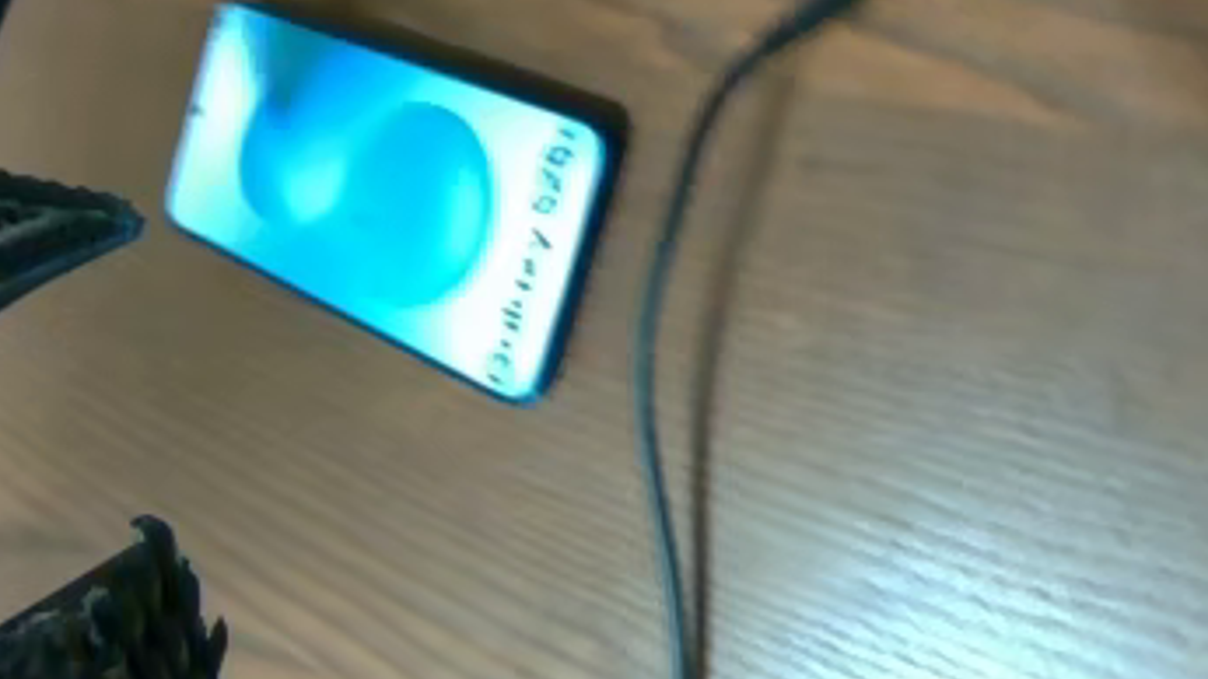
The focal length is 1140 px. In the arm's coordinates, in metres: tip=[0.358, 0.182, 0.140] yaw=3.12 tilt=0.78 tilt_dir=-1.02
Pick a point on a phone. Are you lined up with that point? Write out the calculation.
Phone: pixel (393, 169)
Going straight down, the gripper lands at: (1086, 506)
Offset right in the picture ≈ -0.176 m
Offset up in the picture ≈ 0.083 m
Picture right, in the arm's axes = (cos(yaw), sin(yaw)) = (cos(3.12), sin(3.12)) = (-1.000, 0.022)
Picture up, in the arm's axes = (-sin(yaw), cos(yaw)) = (-0.022, -1.000)
Move = offset right × picture right + offset up × picture up = -0.176 × (-1.000, 0.022) + 0.083 × (-0.022, -1.000) = (0.174, -0.087) m
Target = tip + move = (0.358, 0.182) + (0.174, -0.087) = (0.532, 0.095) m
Distance to move = √(0.174² + (-0.087)²) = 0.195 m
Lined up (within 0.02 m)? 0.195 ≥ 0.02, so no
